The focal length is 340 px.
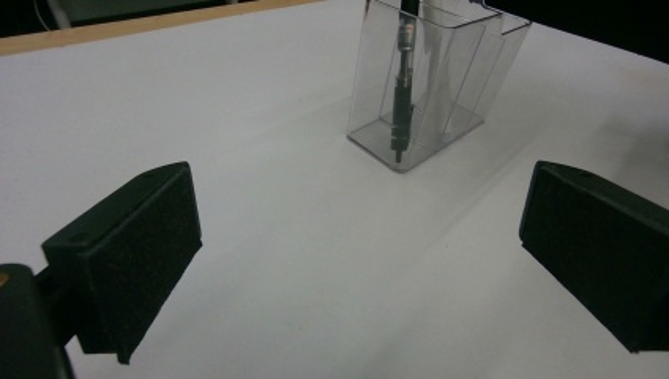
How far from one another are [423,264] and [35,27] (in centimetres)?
184.4

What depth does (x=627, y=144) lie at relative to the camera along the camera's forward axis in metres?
0.308

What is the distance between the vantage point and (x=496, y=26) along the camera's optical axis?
0.207 m

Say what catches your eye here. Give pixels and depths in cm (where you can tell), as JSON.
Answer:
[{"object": "dark pen", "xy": [401, 95], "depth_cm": 21.3}, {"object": "clear plastic organiser box", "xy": [442, 87]}]

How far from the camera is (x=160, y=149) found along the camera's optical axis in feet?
0.794

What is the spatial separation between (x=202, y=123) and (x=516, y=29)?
0.239 meters

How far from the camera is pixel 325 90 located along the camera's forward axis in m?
0.330

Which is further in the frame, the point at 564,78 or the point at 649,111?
the point at 564,78

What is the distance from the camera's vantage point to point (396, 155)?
241 mm

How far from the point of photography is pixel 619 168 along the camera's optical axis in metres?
0.279

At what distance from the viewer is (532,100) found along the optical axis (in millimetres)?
358

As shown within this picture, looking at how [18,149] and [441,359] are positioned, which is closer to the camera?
[441,359]

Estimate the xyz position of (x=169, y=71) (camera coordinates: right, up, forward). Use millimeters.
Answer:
(-156, 112, 326)

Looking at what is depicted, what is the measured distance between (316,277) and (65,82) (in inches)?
11.28

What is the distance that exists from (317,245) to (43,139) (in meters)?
0.210

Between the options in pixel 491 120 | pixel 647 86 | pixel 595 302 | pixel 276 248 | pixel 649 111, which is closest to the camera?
pixel 595 302

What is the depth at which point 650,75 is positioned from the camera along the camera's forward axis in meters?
0.434

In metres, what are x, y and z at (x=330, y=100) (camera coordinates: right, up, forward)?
(-0.002, 0.082, 0.317)
